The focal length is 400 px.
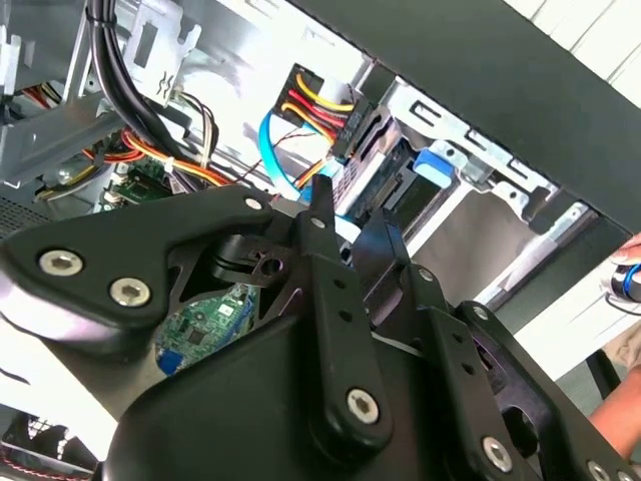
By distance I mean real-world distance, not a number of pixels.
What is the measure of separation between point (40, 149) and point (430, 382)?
22.6cm

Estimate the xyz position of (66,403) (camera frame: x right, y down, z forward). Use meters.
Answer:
(-0.042, 0.027, 0.065)

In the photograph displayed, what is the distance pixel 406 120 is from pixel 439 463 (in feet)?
0.386

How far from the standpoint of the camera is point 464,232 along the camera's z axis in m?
0.277

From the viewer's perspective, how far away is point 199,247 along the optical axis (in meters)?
0.094

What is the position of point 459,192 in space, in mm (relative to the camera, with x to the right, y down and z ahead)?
(63, -21, 180)

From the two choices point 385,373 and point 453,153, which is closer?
point 385,373

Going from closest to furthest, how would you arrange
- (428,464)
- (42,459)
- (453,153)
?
1. (428,464)
2. (453,153)
3. (42,459)

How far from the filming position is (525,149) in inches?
5.83

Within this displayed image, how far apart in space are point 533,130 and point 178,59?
207 mm

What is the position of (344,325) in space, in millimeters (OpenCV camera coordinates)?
(5, 17, 80)

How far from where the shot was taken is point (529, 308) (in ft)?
0.610

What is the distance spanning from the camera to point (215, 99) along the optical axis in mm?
316

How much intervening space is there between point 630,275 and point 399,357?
37.1 cm

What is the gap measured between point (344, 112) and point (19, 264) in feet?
0.396

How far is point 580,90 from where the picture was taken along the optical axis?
5.38 inches

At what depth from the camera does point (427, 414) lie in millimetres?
78

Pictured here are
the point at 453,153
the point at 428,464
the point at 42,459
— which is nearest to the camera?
the point at 428,464

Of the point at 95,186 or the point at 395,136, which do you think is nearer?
the point at 395,136

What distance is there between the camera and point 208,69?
30.3 cm

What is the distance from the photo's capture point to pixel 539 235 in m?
0.176

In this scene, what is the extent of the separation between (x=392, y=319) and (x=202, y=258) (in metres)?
0.056

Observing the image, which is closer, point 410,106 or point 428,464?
point 428,464
